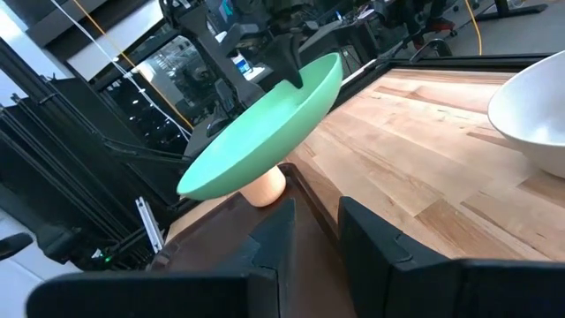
State whether the white bowl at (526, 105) appears left or right of the gripper. Format: JSON
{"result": "right"}
Would a 0.09 meters advance of the TCP along its approach vector fall short of the white bowl? Format: JSON
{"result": true}
